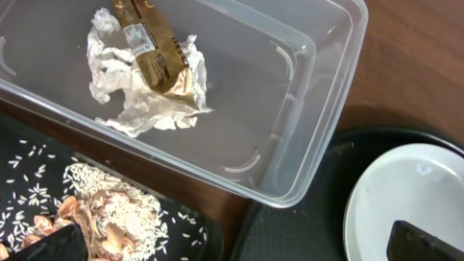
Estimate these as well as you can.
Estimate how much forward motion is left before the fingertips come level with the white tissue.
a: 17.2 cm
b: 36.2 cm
a
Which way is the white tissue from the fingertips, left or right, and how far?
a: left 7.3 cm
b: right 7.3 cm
a
